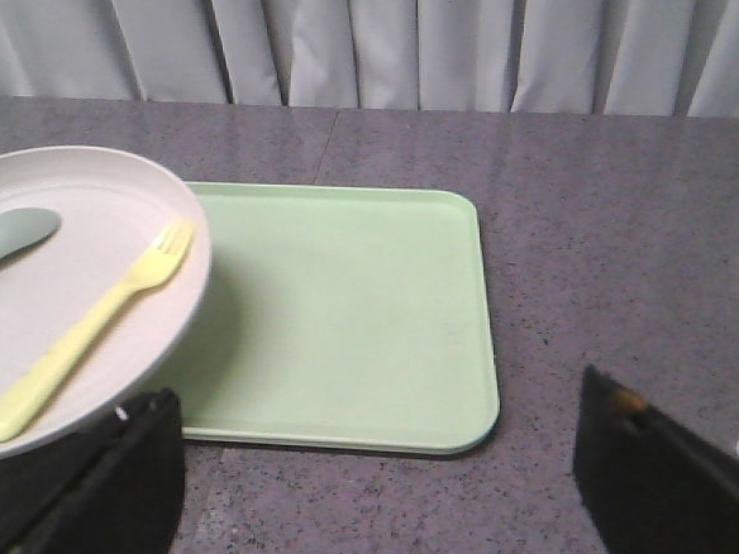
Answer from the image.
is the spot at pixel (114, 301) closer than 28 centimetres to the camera no
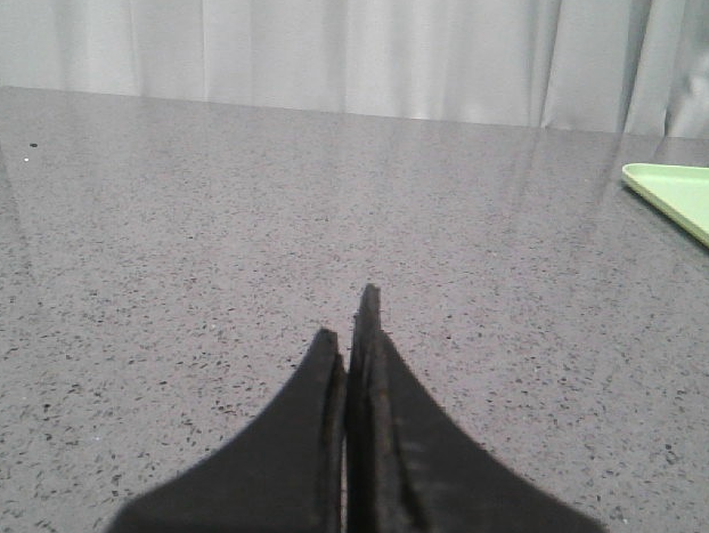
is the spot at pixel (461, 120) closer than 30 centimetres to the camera no
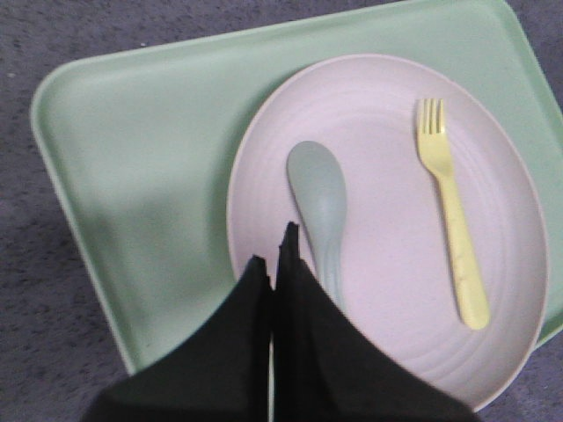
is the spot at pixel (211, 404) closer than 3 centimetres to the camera no
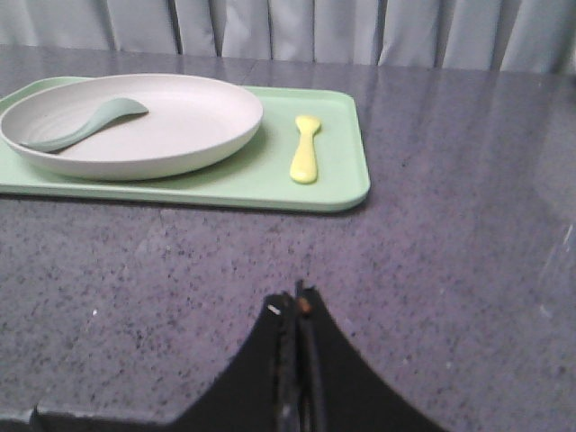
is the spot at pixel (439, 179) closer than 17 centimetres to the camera no
